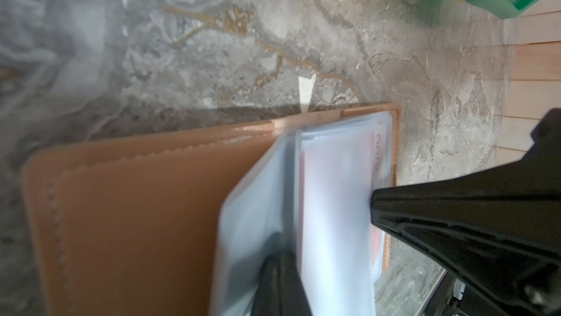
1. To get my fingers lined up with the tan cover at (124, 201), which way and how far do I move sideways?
Left 39 mm.
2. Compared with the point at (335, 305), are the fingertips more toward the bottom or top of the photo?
Top.
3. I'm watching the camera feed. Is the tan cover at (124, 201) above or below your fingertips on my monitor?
Above.
